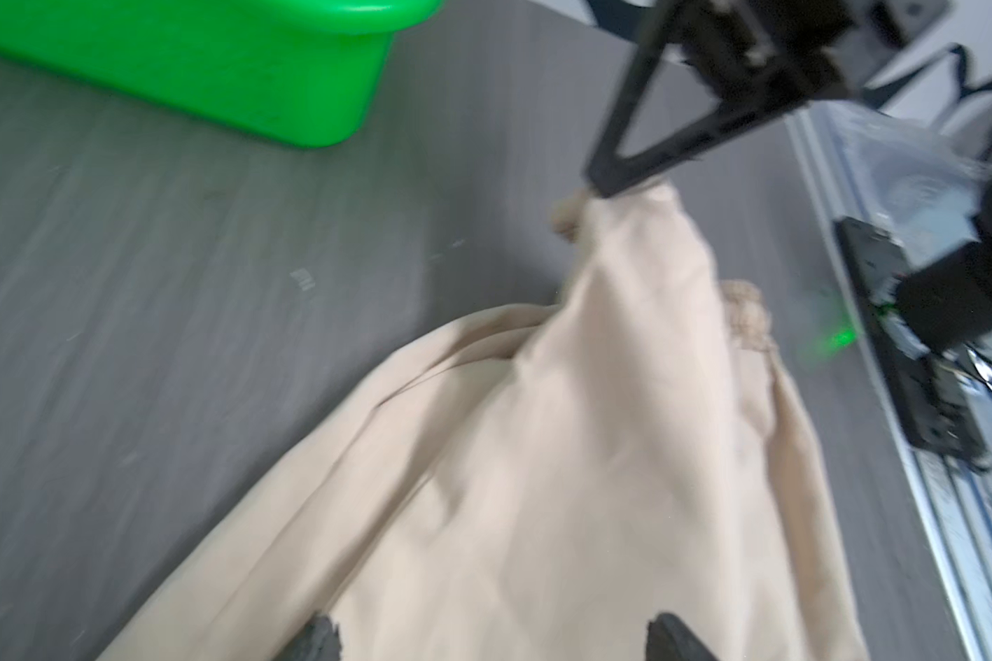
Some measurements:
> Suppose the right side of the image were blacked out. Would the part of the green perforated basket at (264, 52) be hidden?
no
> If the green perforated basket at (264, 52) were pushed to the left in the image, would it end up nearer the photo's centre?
no
